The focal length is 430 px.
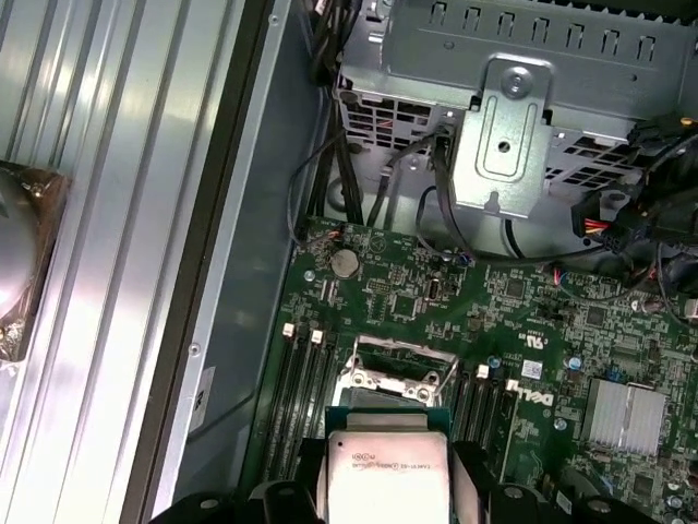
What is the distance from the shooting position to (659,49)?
0.751 ft

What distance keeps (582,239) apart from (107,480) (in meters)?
0.417

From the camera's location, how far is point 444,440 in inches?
5.96

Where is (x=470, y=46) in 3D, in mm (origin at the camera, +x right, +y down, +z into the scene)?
(68, -123, 237)

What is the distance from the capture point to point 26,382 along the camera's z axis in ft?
1.156

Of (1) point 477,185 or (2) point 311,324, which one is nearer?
(1) point 477,185

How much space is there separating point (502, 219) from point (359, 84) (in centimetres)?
15.3

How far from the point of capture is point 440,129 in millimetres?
268

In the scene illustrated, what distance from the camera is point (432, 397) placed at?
300mm

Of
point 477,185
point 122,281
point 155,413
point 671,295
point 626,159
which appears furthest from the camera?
point 122,281

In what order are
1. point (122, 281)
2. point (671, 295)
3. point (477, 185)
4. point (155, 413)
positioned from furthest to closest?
point (122, 281), point (671, 295), point (477, 185), point (155, 413)

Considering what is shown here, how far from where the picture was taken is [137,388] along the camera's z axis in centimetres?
34.8

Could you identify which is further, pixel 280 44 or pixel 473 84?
pixel 473 84

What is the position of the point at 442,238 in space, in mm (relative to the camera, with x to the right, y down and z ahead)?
(71, -22, 325)

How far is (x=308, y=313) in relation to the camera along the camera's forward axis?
0.316 m

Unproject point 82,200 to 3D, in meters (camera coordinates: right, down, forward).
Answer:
(-0.222, -0.057, 0.359)

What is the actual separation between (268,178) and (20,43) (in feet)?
1.023

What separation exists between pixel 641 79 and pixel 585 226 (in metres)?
0.087

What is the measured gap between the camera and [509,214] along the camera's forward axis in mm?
231

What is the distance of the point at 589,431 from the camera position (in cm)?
28.7

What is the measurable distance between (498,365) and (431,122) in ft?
0.551

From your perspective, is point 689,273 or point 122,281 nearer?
point 689,273

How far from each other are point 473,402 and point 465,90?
0.202 meters
